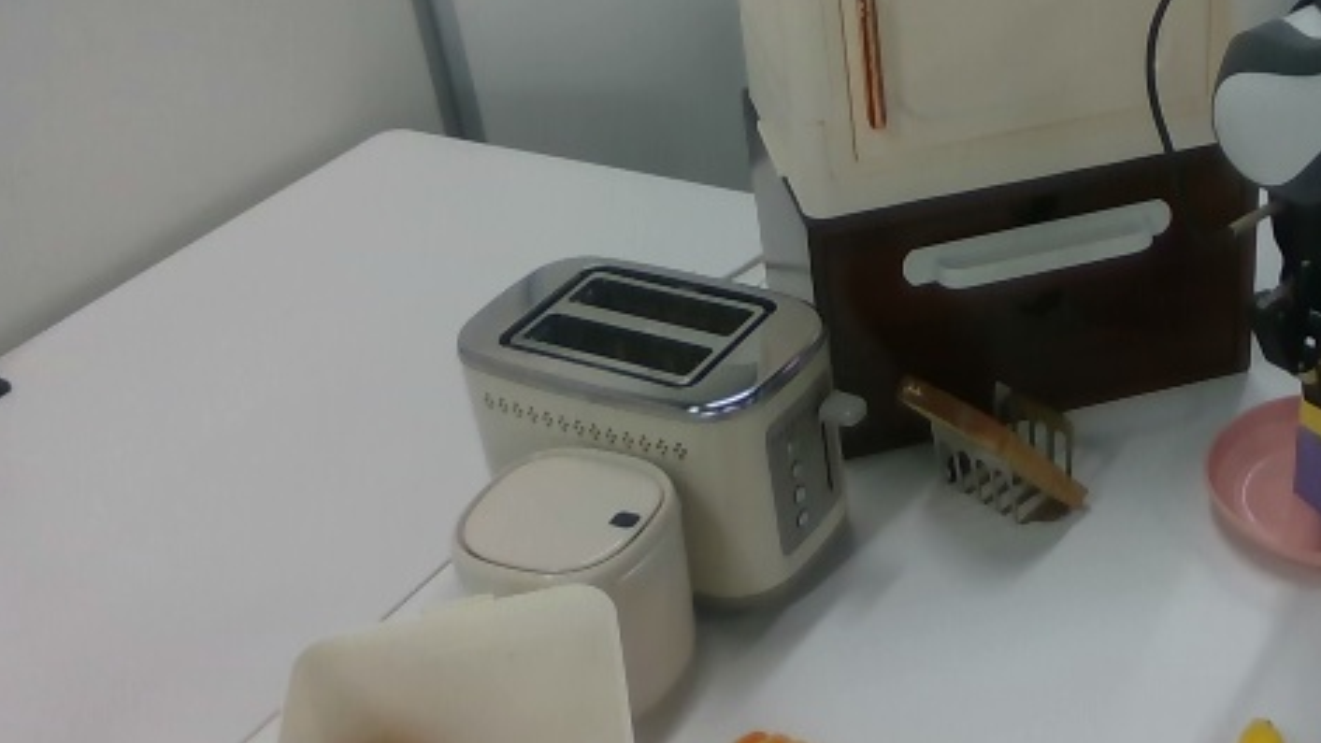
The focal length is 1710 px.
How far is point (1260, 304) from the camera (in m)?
1.114
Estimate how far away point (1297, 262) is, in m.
1.108
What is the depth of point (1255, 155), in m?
0.929
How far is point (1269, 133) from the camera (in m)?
0.913
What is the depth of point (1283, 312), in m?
1.106
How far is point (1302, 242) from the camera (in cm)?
109.5
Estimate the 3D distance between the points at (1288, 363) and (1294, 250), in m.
0.077
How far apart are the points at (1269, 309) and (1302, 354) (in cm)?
4.7
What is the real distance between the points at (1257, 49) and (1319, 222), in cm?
20.1
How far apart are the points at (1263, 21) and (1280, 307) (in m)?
0.194
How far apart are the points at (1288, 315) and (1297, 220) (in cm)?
6.5
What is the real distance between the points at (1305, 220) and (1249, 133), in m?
0.180
